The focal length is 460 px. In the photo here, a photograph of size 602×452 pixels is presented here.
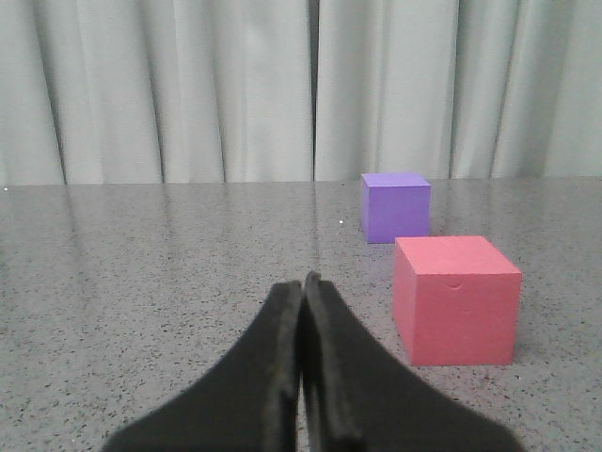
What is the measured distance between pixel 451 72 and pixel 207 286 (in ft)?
1.623

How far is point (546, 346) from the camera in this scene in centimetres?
29.4

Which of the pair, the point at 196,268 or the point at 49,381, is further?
the point at 196,268

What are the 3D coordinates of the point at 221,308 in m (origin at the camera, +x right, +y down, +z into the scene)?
(-0.061, 0.078, 0.350)

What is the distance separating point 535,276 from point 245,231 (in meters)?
0.289

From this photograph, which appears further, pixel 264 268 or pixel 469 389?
pixel 264 268

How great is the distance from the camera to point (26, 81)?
684mm

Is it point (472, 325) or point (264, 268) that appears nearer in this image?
point (472, 325)

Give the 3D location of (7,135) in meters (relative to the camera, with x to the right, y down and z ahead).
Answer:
(-0.451, -0.107, 0.711)

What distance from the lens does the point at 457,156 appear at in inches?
28.74

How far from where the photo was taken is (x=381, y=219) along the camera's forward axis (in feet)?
1.514

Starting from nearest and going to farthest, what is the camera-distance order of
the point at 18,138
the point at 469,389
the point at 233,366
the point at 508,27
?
1. the point at 233,366
2. the point at 469,389
3. the point at 508,27
4. the point at 18,138

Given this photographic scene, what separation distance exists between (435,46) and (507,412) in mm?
550

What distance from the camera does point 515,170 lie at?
0.729m

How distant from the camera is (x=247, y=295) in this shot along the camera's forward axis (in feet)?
1.210

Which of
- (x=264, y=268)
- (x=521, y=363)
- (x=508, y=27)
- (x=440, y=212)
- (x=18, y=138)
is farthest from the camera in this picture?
(x=18, y=138)

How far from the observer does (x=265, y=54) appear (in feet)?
2.231

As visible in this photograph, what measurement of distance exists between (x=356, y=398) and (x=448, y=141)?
27.30 inches

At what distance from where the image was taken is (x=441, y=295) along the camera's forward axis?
26.5cm

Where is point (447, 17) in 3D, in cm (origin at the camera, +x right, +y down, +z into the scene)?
(20.5, -26.4, 65.5)

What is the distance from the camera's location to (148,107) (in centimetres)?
70.3

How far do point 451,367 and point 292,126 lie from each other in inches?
19.59
